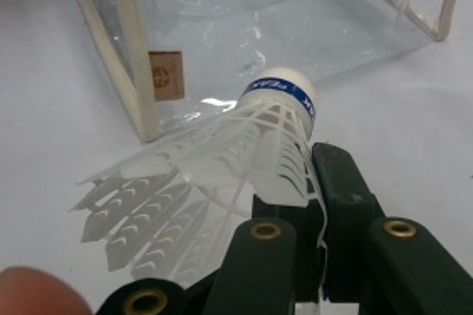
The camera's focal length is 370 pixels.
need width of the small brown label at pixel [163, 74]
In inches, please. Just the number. 0.6
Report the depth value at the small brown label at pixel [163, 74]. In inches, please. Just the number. 8.0
